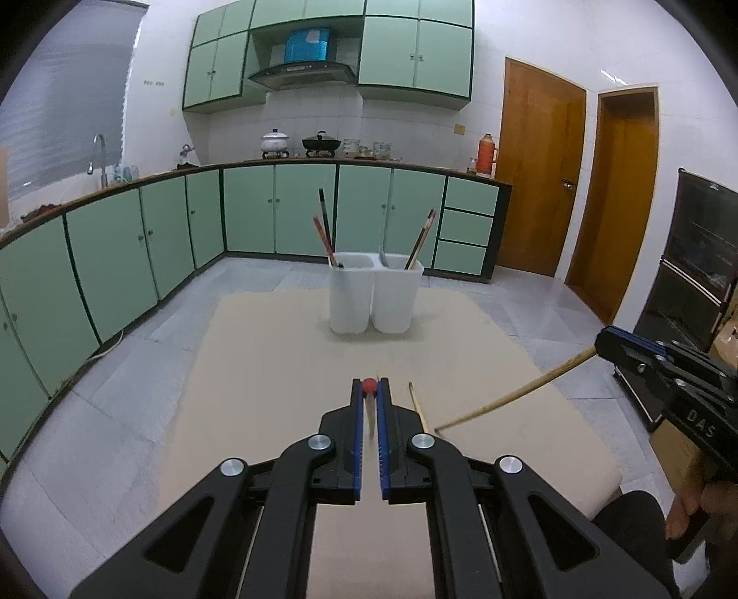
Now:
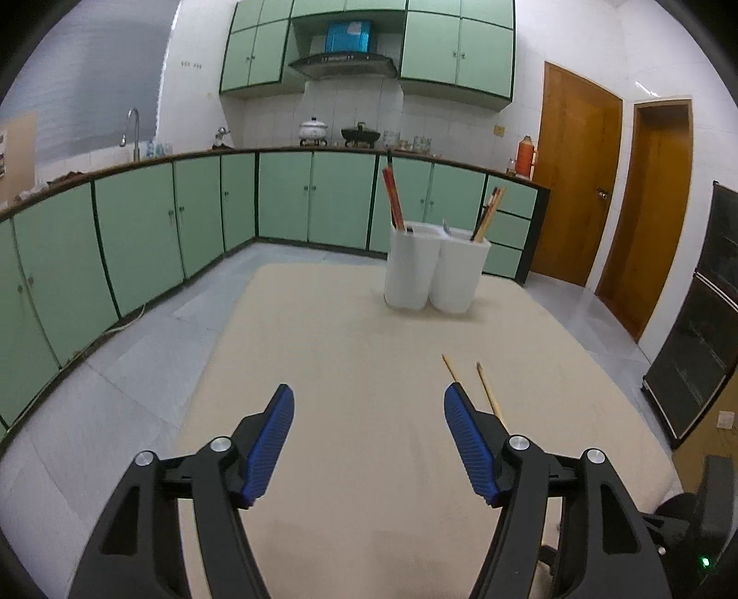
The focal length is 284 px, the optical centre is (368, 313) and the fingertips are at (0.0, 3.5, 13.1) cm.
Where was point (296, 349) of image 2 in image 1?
[251, 382]
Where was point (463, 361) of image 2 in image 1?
[397, 381]
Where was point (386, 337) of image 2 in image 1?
[329, 363]
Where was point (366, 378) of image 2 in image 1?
[309, 404]
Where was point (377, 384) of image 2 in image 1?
[318, 408]
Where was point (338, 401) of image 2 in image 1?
[285, 427]
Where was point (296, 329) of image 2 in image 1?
[252, 362]
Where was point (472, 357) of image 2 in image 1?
[407, 376]
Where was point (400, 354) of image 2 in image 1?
[339, 378]
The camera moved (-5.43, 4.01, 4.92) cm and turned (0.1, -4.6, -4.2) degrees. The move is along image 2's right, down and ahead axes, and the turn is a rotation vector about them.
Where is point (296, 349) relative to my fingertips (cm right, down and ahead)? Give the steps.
Same point in image 1: (251, 382)
Lens distortion: too large to triangulate
Depth ≈ 32.7 cm
Right of the camera ≈ -8.6 cm
Down from the camera ≈ 4.2 cm
From the fingertips = (right, down, depth) - fingertips = (-8.6, 4.2, 32.7) - (0.0, 3.5, 13.1) = (-8.6, 0.7, 19.6) cm
Between the fingers? no
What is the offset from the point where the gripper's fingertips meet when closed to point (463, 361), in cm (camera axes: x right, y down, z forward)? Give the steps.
Same point in image 1: (397, 381)
Lens distortion: too large to triangulate
Depth ≈ 34.0 cm
Right of the camera ≈ 12.0 cm
Down from the camera ≈ 6.0 cm
From the fingertips = (right, down, depth) - fingertips = (12.0, 6.0, 34.0) - (0.0, 3.5, 13.1) = (12.0, 2.5, 20.9) cm
Between the fingers? no
